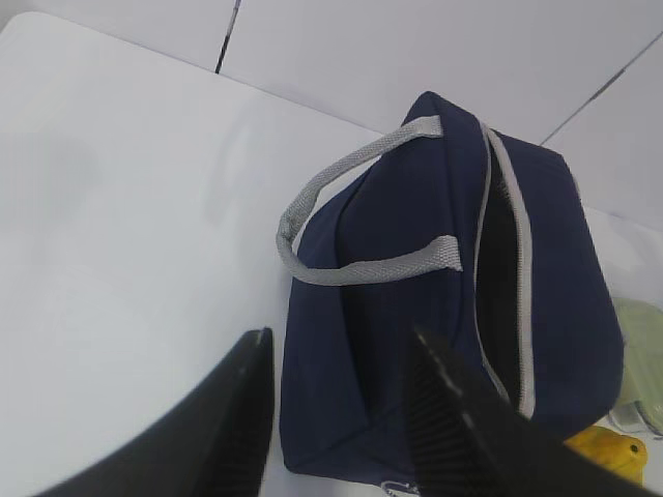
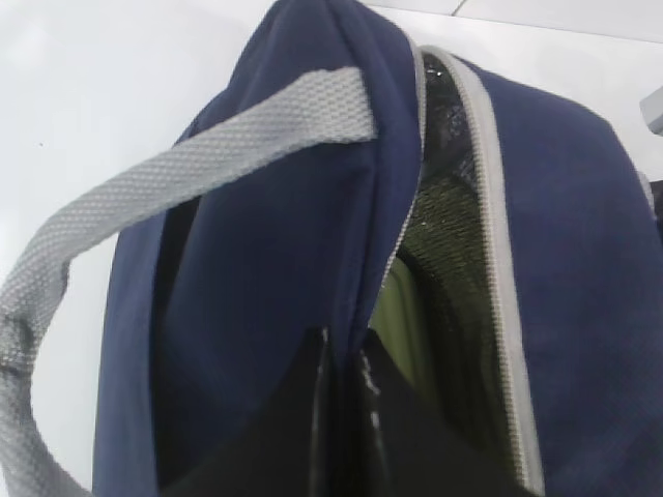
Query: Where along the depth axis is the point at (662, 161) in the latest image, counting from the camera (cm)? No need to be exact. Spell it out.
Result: fifty-two centimetres
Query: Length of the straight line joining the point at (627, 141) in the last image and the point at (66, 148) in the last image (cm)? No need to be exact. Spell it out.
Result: fifty centimetres
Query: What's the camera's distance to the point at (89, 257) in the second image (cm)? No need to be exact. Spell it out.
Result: twenty-nine centimetres
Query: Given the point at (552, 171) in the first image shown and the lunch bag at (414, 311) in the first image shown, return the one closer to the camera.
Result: the lunch bag at (414, 311) in the first image shown
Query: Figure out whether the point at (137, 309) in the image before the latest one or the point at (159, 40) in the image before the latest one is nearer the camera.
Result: the point at (137, 309) in the image before the latest one
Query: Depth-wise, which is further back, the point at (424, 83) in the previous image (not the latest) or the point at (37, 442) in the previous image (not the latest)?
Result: the point at (424, 83) in the previous image (not the latest)
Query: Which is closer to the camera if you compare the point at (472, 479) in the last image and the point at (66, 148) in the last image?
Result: the point at (472, 479) in the last image
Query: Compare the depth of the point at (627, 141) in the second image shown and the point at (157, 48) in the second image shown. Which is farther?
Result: the point at (627, 141) in the second image shown
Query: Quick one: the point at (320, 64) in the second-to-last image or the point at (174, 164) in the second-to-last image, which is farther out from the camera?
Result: the point at (320, 64) in the second-to-last image
